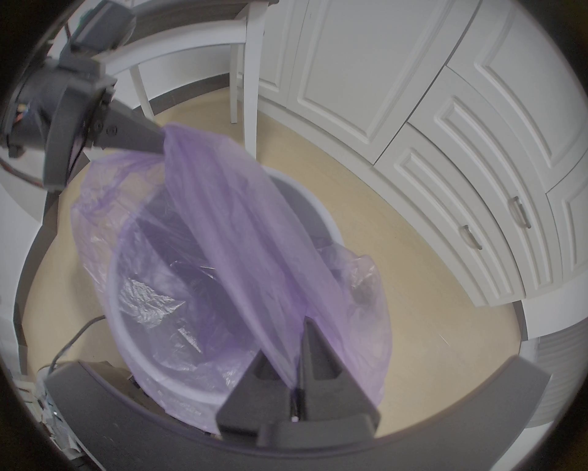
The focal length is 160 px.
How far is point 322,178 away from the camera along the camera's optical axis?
1.665 feet

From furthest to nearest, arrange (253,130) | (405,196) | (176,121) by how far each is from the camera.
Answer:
(176,121)
(405,196)
(253,130)

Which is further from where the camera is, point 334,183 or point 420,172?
point 334,183

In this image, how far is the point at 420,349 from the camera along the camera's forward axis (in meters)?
0.332

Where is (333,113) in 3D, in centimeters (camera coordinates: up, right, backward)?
(39.8, 13.0, -42.5)

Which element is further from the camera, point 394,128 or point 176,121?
point 176,121

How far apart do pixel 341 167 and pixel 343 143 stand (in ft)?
0.296

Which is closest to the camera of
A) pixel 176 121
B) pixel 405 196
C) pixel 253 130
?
pixel 253 130

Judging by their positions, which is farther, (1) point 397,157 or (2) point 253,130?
(1) point 397,157

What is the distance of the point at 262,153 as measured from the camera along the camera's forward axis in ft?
1.668

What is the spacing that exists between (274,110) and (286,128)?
100 millimetres

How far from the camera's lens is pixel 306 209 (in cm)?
17.0

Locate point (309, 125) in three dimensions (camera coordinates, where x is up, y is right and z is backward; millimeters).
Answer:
(421, 59, -524)

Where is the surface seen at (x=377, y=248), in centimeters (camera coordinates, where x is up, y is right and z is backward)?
(-3.6, 25.1, -44.0)

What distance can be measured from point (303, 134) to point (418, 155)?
0.430 m

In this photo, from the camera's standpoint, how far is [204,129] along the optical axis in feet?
1.699

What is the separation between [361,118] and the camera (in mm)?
379

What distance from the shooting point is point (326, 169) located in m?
0.531

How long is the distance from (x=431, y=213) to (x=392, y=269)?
0.228m

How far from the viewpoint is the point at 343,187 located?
1.671ft

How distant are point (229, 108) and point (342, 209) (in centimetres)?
72.3

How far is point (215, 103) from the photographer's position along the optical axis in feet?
2.003

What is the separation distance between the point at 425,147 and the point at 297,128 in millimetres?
469
